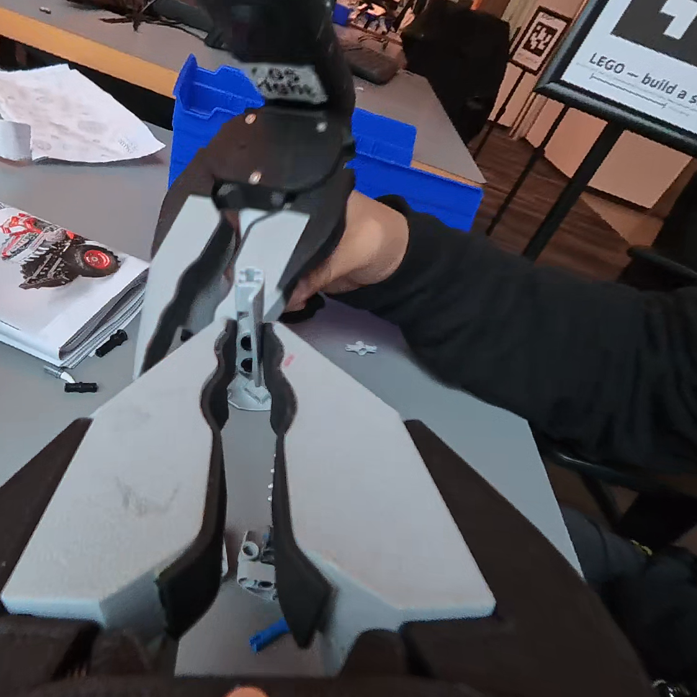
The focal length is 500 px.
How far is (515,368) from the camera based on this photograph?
1.263 feet

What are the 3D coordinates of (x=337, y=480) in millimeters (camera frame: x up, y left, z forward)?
(-22, 3, 82)

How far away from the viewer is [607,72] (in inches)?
30.37

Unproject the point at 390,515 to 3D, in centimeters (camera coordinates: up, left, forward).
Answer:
(-2.6, -0.5, 7.8)

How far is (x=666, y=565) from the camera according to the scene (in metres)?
0.46

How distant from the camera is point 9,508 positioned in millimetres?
67

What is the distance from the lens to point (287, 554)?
7.2 cm

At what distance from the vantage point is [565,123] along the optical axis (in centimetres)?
546.3

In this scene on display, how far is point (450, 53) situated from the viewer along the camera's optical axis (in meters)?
2.99

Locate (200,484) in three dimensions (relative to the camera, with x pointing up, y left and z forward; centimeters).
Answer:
(-2.3, 2.5, 7.7)

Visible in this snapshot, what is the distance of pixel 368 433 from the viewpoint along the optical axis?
9.3 cm

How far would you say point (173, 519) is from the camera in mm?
70
